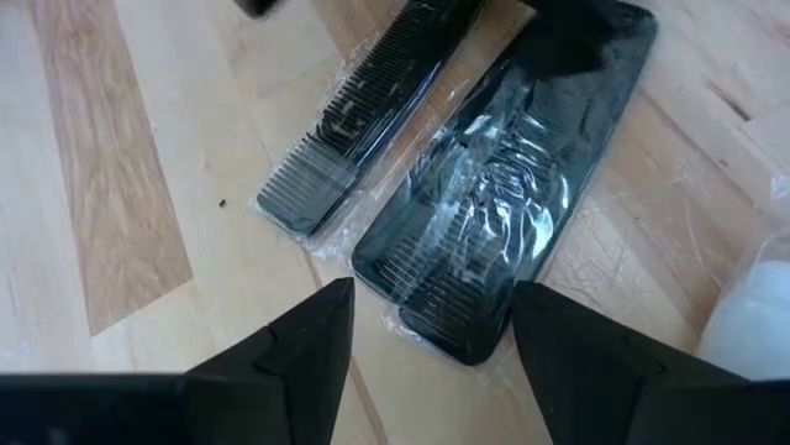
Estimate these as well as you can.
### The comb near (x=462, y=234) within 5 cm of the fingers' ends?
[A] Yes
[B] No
A

